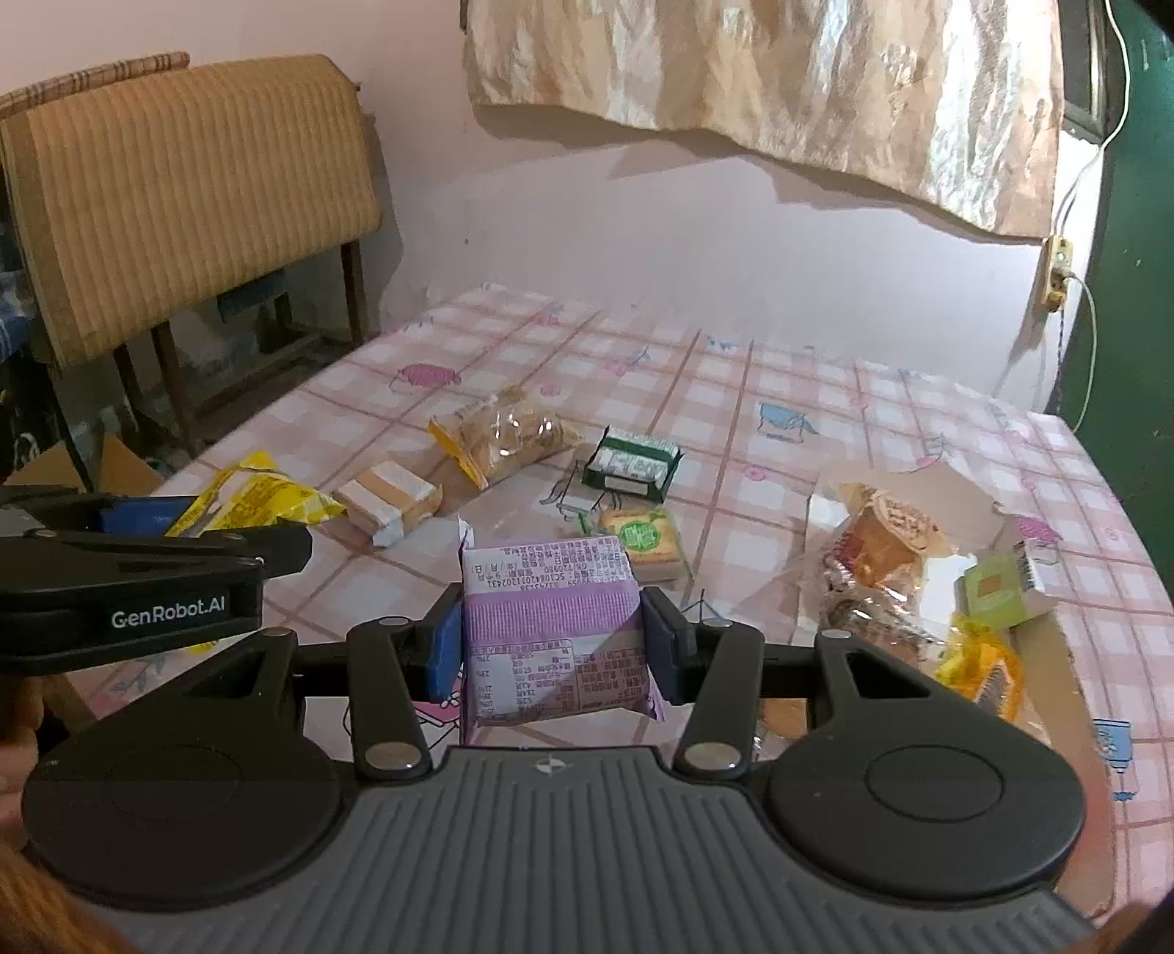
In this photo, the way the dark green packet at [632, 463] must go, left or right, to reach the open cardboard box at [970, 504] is right.
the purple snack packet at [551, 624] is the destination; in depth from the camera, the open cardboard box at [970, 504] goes closer
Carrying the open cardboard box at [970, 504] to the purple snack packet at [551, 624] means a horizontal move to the left in the frame.
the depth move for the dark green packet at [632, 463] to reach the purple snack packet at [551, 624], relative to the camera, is closer
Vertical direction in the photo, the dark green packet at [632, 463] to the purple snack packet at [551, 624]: down.
